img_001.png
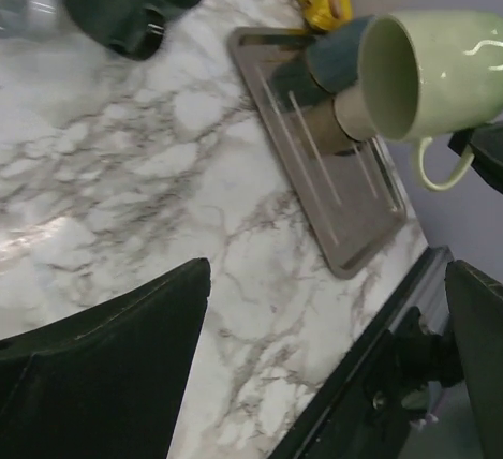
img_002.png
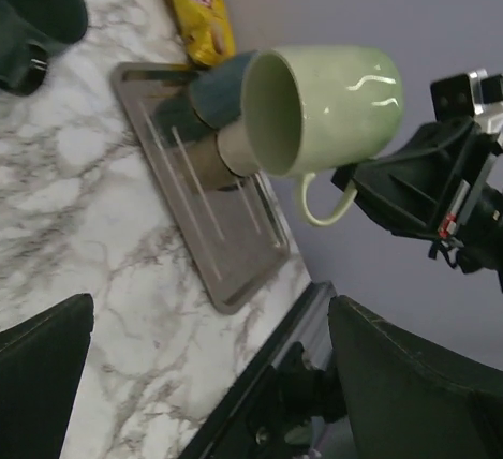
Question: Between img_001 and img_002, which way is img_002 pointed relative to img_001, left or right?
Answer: right

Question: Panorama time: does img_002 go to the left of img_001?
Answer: no

